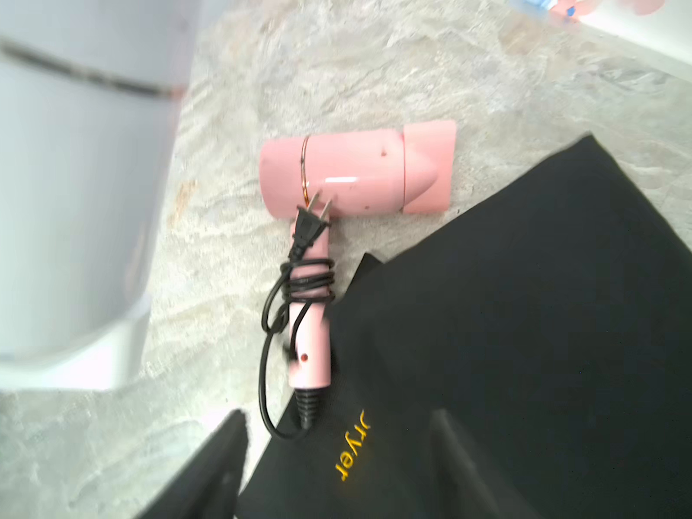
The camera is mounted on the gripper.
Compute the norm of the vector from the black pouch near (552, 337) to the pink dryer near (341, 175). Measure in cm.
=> Somewhere around 18.0 cm.
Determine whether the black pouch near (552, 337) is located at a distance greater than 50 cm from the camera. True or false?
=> false
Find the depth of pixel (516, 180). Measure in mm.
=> That's 248 mm.
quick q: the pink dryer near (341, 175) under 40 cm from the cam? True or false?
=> true
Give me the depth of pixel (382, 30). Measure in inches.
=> Around 13.0 in.
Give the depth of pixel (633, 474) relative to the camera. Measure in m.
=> Maybe 0.174 m.
